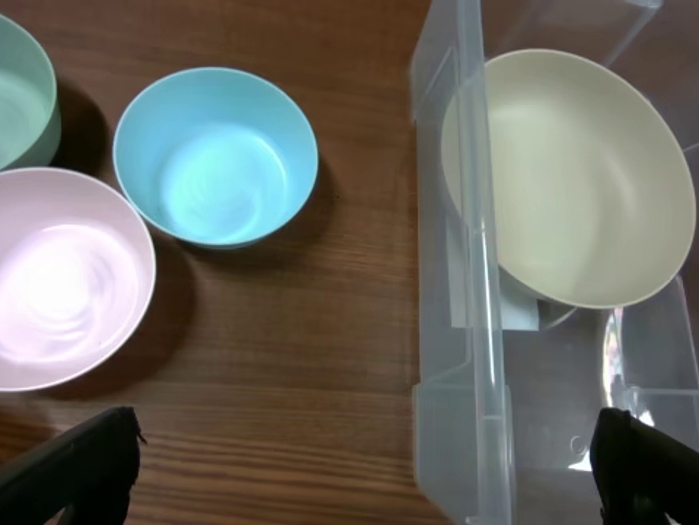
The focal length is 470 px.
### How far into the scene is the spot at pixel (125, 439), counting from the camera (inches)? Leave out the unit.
3.7

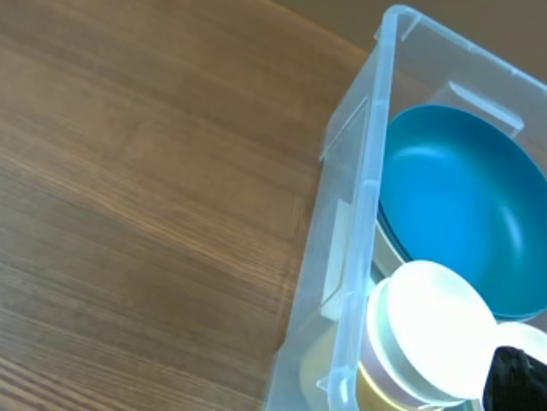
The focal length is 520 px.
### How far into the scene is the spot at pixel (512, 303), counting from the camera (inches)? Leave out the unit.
17.7

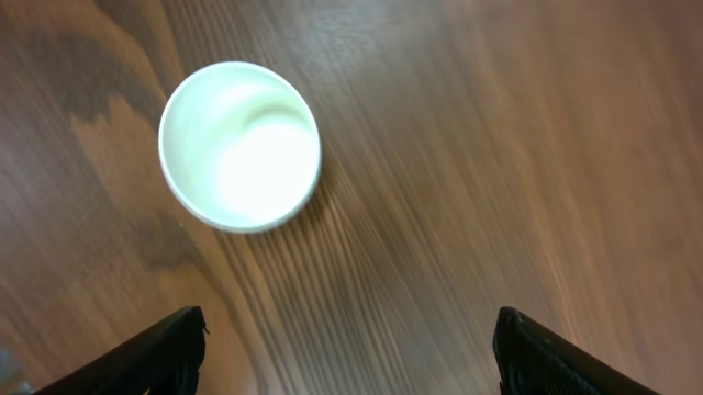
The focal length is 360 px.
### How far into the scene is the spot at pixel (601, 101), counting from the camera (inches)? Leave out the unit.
9.7

